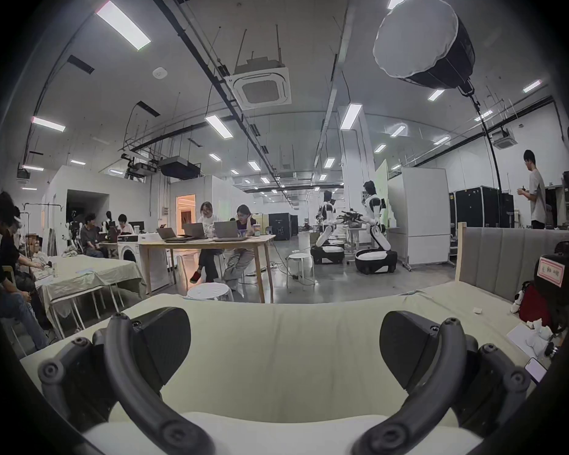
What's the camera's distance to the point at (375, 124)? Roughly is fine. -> 5.62m
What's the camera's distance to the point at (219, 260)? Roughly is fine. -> 2.60m
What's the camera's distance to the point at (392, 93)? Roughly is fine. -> 3.83m
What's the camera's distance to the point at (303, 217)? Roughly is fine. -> 8.17m
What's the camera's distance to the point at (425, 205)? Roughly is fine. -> 2.35m
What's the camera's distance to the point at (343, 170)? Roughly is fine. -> 5.63m
